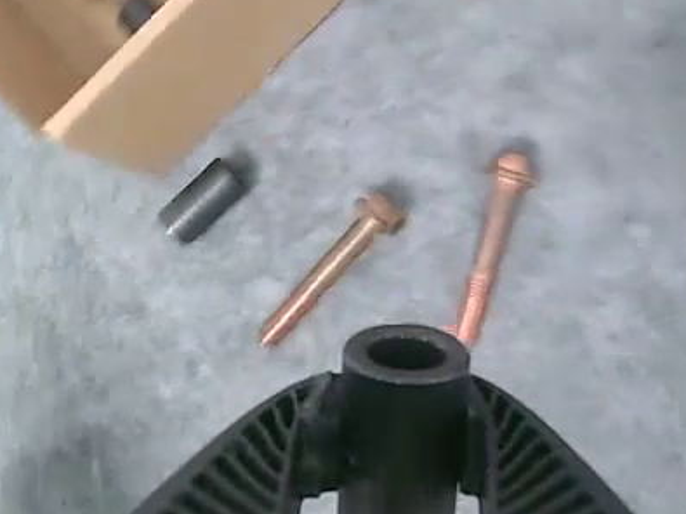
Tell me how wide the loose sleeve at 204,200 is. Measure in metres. 0.017m
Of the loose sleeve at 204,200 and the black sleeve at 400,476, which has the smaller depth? The black sleeve
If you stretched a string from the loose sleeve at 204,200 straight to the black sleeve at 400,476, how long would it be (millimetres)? 220mm
